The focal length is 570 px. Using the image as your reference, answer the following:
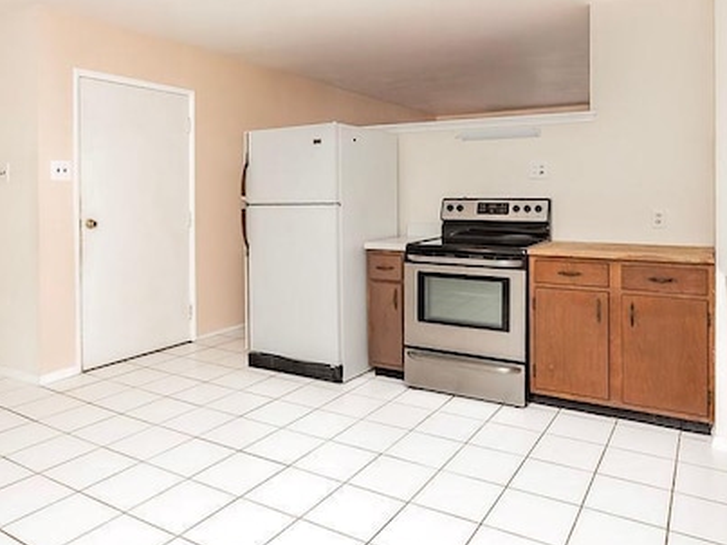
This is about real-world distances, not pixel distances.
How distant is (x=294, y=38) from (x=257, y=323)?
219 centimetres

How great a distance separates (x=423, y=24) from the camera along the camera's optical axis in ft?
13.3

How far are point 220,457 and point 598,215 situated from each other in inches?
100

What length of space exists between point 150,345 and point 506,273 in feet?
9.37

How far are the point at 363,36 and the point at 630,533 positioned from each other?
3.78 metres

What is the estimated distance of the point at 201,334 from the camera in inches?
196

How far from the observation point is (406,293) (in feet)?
11.8

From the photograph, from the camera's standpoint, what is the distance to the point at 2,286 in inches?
164

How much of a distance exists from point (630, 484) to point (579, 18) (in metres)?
3.11

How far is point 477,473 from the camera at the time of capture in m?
2.45

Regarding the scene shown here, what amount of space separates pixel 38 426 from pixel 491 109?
6979mm

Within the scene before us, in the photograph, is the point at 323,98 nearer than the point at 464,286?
No

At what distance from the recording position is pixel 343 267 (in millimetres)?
3711

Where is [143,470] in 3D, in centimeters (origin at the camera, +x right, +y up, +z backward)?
(-96, -87, -266)

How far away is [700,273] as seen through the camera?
263 centimetres

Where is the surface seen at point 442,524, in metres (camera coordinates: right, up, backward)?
(0.30, -0.92, -2.09)

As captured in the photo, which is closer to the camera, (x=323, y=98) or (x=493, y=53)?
(x=493, y=53)

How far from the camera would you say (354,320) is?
3.83 meters

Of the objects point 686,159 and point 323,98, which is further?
point 323,98

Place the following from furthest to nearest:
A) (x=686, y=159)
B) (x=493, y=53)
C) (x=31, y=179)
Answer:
(x=493, y=53) → (x=31, y=179) → (x=686, y=159)

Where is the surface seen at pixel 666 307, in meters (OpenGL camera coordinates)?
(1.54, -0.18, -2.74)

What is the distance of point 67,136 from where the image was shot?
3.96 meters

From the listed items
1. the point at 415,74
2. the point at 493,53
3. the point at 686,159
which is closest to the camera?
the point at 686,159
